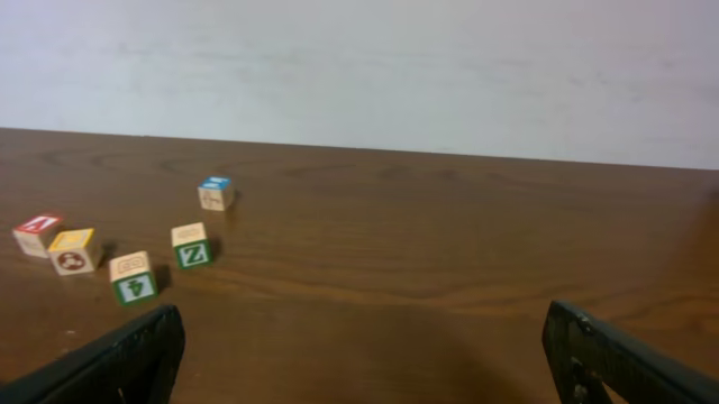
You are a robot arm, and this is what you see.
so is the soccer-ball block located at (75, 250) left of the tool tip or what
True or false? True.
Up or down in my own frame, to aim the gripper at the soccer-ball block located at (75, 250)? down
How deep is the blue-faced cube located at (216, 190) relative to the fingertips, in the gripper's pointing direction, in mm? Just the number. 317
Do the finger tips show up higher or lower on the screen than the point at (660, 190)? Lower.
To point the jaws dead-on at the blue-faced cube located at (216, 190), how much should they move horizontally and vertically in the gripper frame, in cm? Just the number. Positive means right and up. (-16.5, -9.4)
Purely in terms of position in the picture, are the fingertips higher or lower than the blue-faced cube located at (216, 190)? Lower.
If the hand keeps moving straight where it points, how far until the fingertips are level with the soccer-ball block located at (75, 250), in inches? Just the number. 8.0
